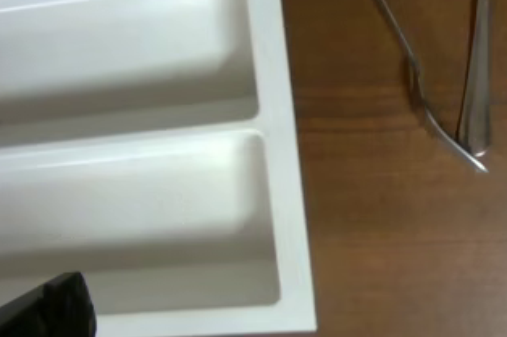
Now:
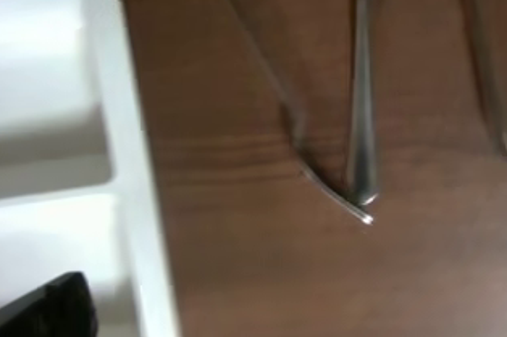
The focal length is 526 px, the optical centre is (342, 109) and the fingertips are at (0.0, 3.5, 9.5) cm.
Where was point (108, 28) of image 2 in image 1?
out of view
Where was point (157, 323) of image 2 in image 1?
[291, 255]
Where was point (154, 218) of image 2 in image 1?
[295, 155]
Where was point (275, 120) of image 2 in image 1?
[396, 74]
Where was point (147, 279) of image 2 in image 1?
[283, 215]
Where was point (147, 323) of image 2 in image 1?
[281, 255]
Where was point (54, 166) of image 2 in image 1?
[192, 108]
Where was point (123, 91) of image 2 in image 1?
[273, 37]
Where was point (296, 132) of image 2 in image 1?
[415, 86]
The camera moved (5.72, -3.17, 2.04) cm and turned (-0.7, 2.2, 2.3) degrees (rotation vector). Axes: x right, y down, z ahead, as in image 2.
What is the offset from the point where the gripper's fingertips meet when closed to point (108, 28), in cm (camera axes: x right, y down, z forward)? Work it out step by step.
Match in image 1: out of view, so can't triangulate
Estimated depth ≈ 24.7 cm
Right of the camera = (x - centre x) × depth / focal length = (108 - 342) × 24.7 / 526 = -11.0 cm
Down from the camera = (y - centre y) × depth / focal length = (28 - 109) × 24.7 / 526 = -3.8 cm
Offset = (right, down, depth) - fingertips = (-11.0, -3.8, 24.7) - (0.0, 3.5, 9.5) = (-11.0, -7.3, 15.2) cm
Between the fingers? no
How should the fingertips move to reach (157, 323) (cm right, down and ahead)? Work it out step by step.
Match in image 1: (291, 255)
Lens distortion: small
With the camera's turn undone = (291, 255) rotated by (0.7, -2.2, -2.3) degrees = (277, 251)
Parallax in x = 277 - 157 = 120 px
Pixels from centre = 277 - 342 = -65 px
Depth = (focal length × move right - pixels from centre × move ahead) / parallax = (526 × 5.72 - (-65) × 2.04) / 120 = (3008.72 - (-132.6)) / 120 = 3141.32 / 120 = 26.2 cm
Right of the camera ≈ -9.3 cm
Down from the camera ≈ 10.8 cm
Offset = (right, down, depth) - fingertips = (-9.3, 10.8, 26.2) - (0.0, 3.5, 9.5) = (-9.3, 7.3, 16.7) cm
Between the fingers? no
